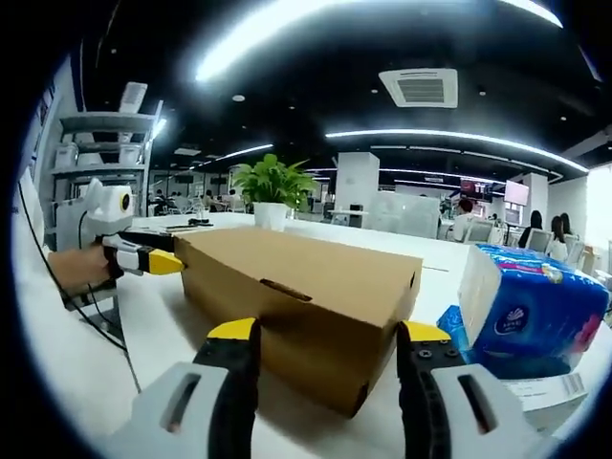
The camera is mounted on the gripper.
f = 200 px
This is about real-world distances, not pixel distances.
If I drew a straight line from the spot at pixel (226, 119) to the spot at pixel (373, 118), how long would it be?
9.5 ft
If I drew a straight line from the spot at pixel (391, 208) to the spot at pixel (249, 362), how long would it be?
4.1 ft
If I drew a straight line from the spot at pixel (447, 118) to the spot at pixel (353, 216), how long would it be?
9.1 ft
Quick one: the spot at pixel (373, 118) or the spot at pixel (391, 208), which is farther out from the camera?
the spot at pixel (373, 118)
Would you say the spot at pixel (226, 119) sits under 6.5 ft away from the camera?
nope
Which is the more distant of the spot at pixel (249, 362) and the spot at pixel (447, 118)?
the spot at pixel (447, 118)
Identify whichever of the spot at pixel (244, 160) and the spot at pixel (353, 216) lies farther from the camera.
the spot at pixel (244, 160)
